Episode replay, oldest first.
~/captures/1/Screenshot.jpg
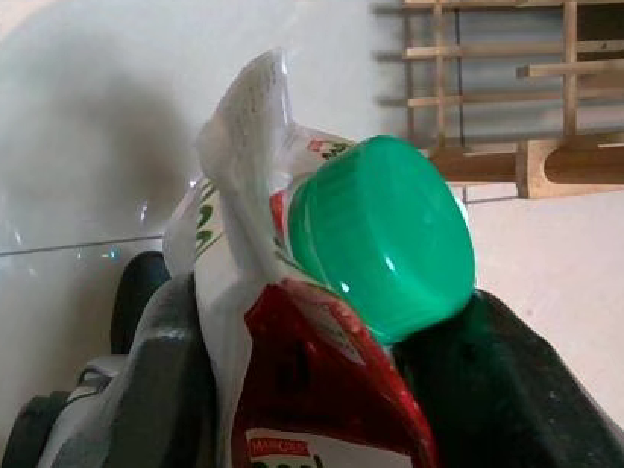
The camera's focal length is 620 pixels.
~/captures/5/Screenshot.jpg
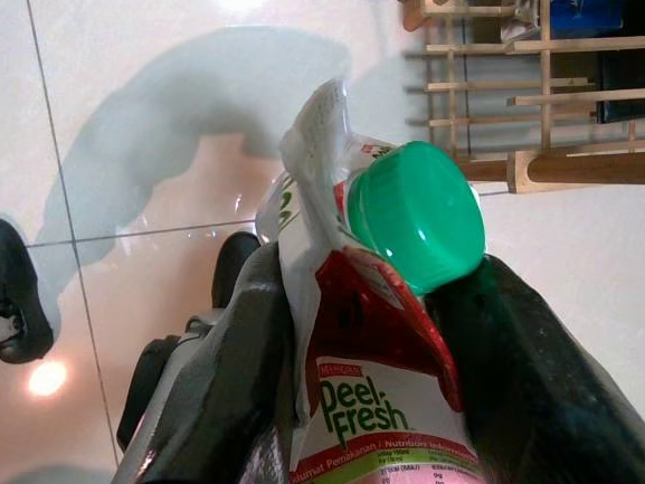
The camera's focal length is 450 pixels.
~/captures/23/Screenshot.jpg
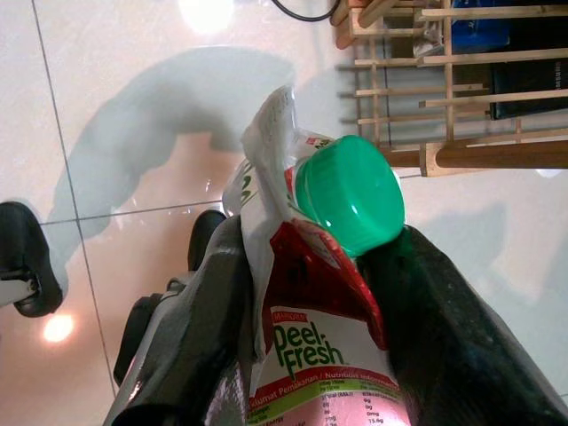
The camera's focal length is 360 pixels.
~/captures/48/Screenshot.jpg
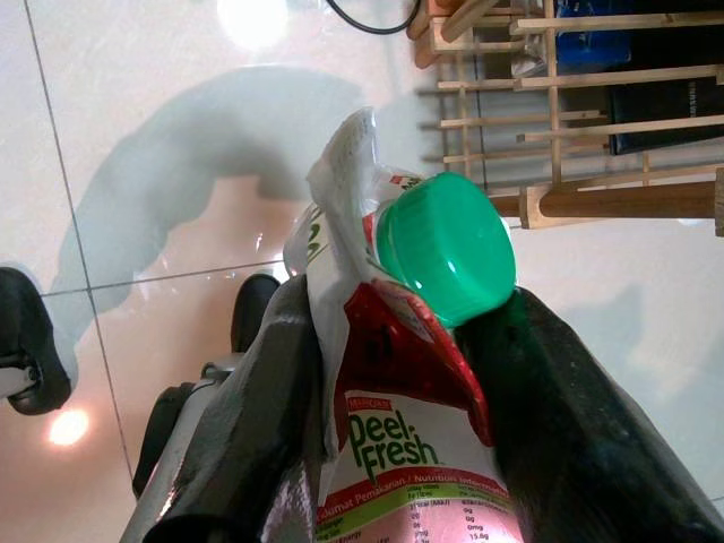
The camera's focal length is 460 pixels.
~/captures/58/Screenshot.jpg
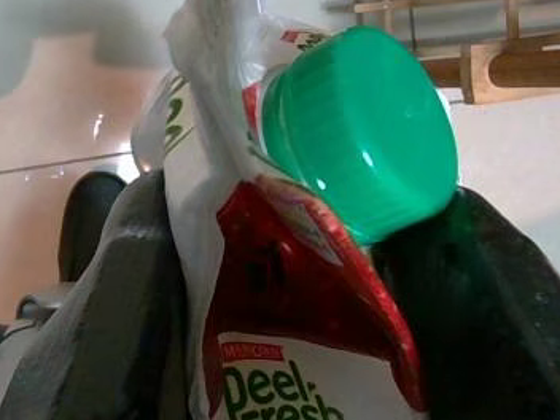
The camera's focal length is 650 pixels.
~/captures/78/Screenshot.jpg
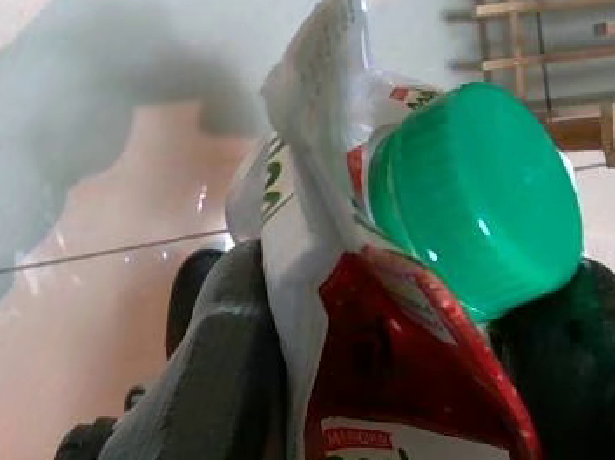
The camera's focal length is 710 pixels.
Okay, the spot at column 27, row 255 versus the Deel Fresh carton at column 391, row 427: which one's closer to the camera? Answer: The Deel Fresh carton at column 391, row 427
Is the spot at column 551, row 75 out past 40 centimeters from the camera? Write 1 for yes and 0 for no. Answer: 1
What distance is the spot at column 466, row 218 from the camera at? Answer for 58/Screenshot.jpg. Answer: 7.5 centimeters
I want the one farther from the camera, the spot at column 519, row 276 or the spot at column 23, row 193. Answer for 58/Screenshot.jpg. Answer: The spot at column 23, row 193
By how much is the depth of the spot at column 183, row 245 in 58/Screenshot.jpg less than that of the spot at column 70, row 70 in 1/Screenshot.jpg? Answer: 50.9 centimeters
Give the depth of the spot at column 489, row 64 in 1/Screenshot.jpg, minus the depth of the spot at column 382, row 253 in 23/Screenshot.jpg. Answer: 58.8 centimeters
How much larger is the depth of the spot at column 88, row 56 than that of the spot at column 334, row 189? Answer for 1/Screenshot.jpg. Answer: 51.1 centimeters
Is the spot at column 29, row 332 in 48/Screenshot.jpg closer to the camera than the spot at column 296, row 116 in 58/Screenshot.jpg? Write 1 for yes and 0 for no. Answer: 0
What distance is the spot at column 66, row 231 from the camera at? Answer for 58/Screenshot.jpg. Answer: 62.3 centimeters
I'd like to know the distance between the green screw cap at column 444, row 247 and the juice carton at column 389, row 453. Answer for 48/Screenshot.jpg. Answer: 4.3 centimeters
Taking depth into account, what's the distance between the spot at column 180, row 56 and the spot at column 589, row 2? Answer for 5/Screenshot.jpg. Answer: 48.4 centimeters
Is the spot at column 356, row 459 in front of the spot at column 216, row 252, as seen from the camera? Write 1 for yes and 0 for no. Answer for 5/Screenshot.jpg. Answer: 1
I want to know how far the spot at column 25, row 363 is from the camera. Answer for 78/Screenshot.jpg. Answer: 64.9 centimeters
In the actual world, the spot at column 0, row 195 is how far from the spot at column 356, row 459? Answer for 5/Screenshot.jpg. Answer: 65.9 centimeters
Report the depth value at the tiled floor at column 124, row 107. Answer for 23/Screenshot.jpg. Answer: 58.7 centimeters
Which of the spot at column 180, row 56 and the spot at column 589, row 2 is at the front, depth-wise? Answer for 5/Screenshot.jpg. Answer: The spot at column 589, row 2
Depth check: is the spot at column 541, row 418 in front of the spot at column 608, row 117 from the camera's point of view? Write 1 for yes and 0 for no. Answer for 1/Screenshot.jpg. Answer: 1
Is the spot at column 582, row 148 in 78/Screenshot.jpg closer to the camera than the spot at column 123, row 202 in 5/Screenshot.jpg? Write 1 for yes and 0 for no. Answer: 1
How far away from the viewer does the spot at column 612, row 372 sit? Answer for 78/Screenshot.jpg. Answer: 6.5 centimeters
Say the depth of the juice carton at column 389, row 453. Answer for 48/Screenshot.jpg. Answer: 8.8 centimeters
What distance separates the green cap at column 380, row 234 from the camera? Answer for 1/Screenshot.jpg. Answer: 7.2 centimeters
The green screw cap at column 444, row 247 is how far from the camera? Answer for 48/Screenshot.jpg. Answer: 7.1 centimeters
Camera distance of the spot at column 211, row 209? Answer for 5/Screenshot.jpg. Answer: 62.5 centimeters
